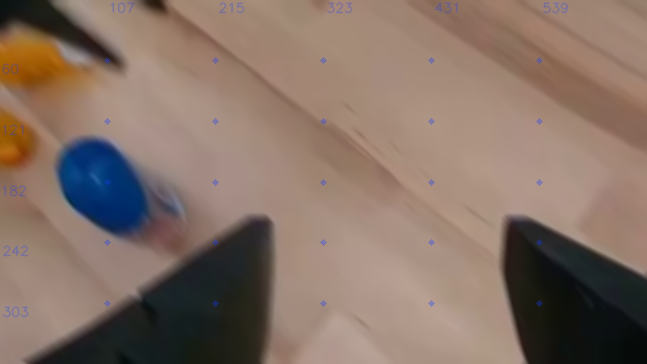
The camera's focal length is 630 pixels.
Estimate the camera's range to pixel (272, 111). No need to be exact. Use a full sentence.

The range from the camera to pixel (272, 111) is 0.46 metres.

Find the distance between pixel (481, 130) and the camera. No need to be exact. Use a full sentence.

The depth of pixel (481, 130) is 0.43 metres.

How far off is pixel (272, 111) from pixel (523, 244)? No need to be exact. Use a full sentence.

Measured point to point, pixel (523, 244) and pixel (272, 111) are 0.38 metres apart.

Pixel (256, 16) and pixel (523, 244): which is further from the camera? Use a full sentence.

Between pixel (256, 16) and pixel (523, 244), the more distant from the lens is pixel (256, 16).

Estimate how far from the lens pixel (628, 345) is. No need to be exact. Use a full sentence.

The estimated depth of pixel (628, 345) from the camera is 0.07 metres.

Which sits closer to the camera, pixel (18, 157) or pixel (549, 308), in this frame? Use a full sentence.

Of pixel (18, 157) and pixel (549, 308), the shallower in depth is pixel (549, 308).

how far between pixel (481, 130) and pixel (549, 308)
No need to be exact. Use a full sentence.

The vector from pixel (481, 130) to pixel (549, 308) has a length of 0.35 metres.

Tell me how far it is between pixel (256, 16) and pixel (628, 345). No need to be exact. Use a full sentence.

The distance from pixel (256, 16) to pixel (628, 345) is 0.46 metres.

